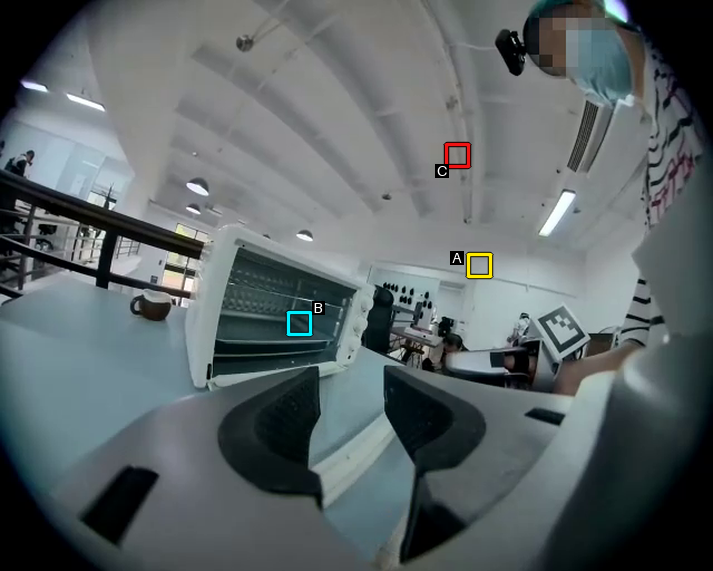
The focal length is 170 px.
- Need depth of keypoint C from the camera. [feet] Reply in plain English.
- Maybe 6.4 ft.
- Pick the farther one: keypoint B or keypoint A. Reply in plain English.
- Keypoint A is further away.
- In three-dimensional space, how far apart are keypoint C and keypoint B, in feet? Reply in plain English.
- About 10.1 ft.
